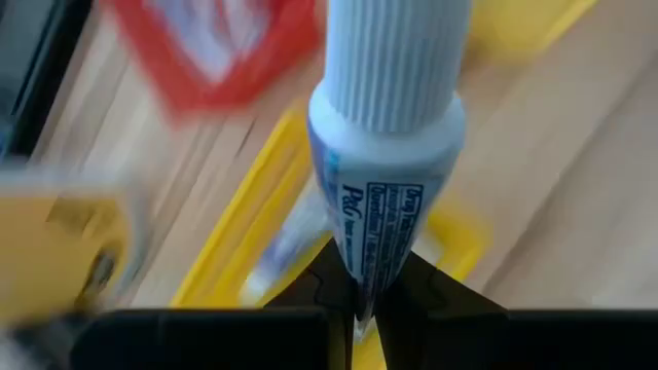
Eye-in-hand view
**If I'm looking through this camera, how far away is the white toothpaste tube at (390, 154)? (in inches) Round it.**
2

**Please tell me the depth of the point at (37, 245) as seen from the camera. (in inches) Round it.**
8

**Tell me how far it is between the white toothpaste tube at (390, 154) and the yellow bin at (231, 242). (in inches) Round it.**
6

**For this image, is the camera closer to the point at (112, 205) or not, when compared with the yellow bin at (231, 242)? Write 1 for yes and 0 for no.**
0

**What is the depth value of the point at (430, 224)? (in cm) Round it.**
20

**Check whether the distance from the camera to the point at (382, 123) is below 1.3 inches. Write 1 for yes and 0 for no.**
0

